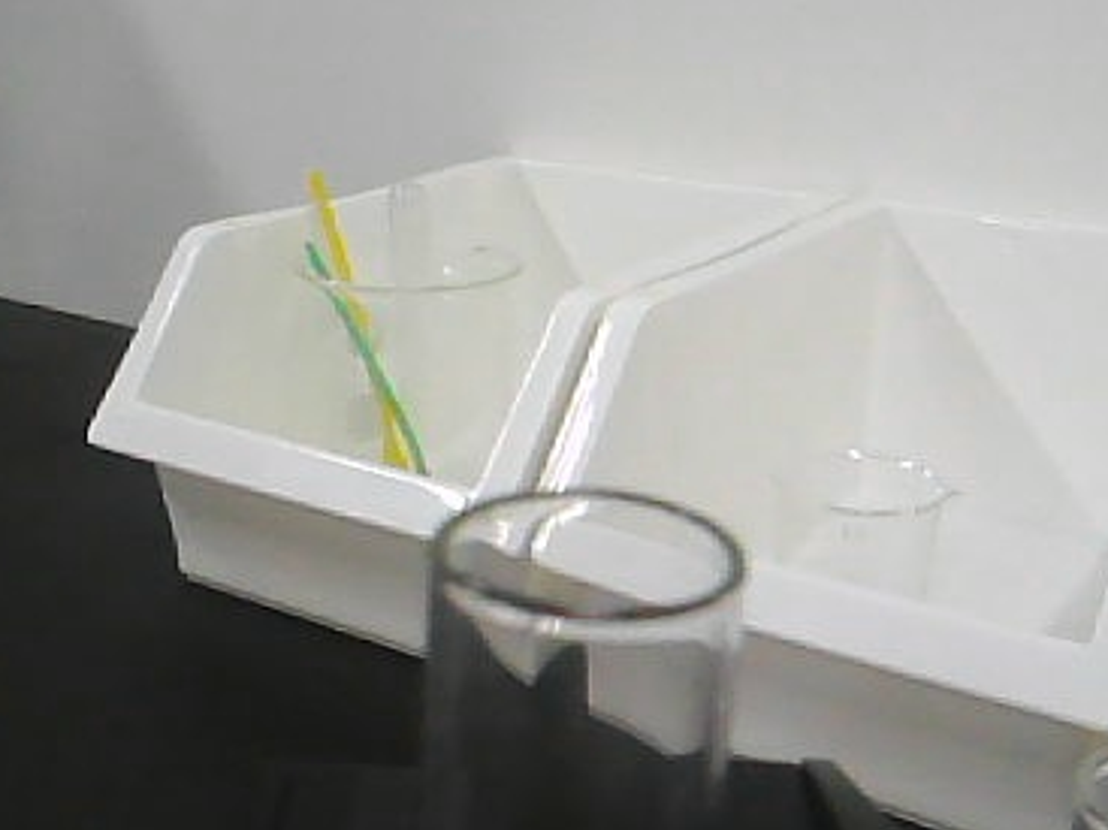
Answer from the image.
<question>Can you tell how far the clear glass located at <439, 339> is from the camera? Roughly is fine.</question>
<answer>Close to 54 cm.</answer>
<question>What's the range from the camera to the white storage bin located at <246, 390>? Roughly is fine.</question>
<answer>49 cm or so.</answer>
